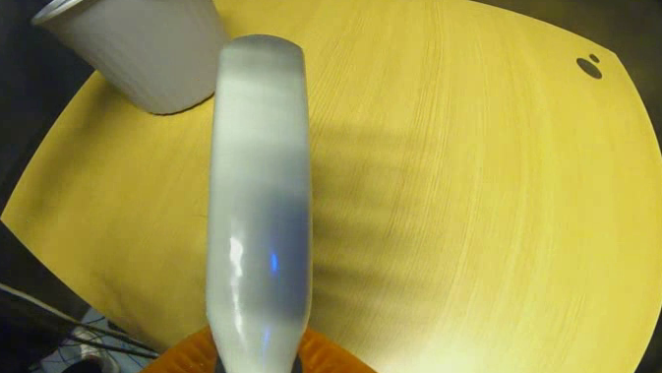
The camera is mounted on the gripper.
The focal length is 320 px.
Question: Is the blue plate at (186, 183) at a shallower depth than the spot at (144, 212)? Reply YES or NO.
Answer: This photo doesn't show any blue plate.

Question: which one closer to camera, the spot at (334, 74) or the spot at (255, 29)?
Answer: The spot at (334, 74)

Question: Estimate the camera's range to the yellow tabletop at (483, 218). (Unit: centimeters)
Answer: 28.0 cm

